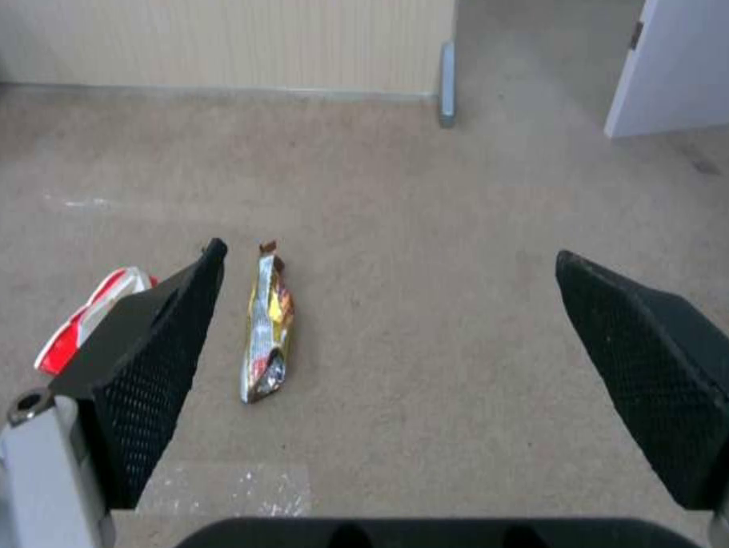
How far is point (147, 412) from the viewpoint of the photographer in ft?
0.27

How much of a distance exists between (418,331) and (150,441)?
0.50 m

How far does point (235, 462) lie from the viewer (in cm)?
45.1

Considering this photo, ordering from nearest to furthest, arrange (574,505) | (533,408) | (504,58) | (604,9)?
1. (574,505)
2. (533,408)
3. (504,58)
4. (604,9)

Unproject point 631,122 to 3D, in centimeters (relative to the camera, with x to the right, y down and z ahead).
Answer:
(63.8, -27.1, 93.0)

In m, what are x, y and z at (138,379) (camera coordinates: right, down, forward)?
(-0.045, 0.016, 0.078)

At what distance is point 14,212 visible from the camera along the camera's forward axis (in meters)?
0.73

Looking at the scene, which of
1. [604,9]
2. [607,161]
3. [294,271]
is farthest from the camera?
[604,9]

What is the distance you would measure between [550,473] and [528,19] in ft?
4.94

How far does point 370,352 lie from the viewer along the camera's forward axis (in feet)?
1.80

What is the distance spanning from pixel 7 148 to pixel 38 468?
1.14m

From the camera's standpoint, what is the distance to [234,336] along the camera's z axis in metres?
0.56

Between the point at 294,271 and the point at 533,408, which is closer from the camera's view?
the point at 533,408

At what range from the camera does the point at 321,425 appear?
48.0 centimetres

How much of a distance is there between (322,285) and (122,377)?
1.809 ft

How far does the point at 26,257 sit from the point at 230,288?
367 mm

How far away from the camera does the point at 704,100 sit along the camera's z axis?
94.3 centimetres

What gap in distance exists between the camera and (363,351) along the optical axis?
547 millimetres

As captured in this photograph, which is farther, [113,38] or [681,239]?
[113,38]

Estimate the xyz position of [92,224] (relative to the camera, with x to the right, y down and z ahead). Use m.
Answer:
(-0.499, -0.067, 0.714)

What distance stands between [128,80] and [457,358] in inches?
41.43

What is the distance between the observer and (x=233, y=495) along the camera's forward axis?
0.43 meters

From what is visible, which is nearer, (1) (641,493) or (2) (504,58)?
(1) (641,493)
